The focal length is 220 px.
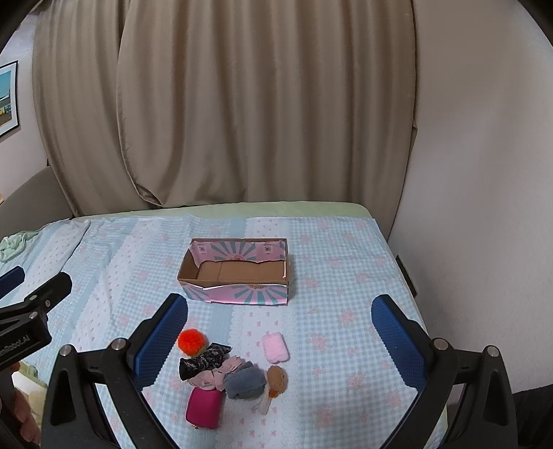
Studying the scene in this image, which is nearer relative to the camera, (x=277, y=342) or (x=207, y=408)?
(x=207, y=408)

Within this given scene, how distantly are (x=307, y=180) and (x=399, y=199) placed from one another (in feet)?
1.527

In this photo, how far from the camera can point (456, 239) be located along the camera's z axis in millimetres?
564

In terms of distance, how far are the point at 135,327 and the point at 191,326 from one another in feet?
0.647

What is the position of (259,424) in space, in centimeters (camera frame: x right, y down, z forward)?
(-3.9, 43.9, 33.9)

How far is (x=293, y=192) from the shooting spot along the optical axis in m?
1.083

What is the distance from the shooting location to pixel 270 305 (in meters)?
0.616

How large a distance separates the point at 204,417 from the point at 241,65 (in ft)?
3.821

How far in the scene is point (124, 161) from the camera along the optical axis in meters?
0.863

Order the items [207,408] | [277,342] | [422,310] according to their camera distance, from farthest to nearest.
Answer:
1. [422,310]
2. [277,342]
3. [207,408]

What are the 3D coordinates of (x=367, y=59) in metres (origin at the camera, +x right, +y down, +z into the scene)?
(0.384, -0.705, 0.687)

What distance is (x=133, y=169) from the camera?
89.8 centimetres

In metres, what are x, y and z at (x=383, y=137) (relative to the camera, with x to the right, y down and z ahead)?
(0.474, -0.392, 0.849)

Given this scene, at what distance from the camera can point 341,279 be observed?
680 millimetres

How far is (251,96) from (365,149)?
0.564m

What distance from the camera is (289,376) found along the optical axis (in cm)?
44.3

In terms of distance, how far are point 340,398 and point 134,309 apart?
665 mm

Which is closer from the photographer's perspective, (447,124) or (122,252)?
(447,124)

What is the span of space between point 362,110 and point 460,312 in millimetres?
907

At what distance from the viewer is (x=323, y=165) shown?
101.5cm

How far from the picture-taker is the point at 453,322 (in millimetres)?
520

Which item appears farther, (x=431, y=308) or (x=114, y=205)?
(x=114, y=205)

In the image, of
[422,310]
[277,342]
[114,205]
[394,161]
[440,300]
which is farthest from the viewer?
[114,205]
